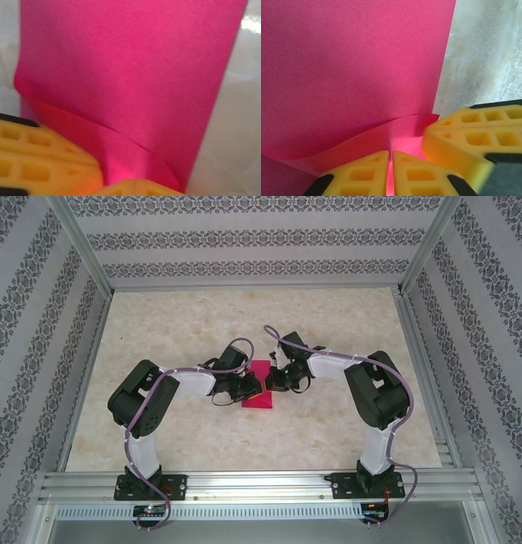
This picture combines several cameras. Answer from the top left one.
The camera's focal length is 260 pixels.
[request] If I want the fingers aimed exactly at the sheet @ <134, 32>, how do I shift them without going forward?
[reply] Left 0.1 cm, up 5.4 cm
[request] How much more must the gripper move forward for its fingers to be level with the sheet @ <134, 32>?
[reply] ~1.7 cm
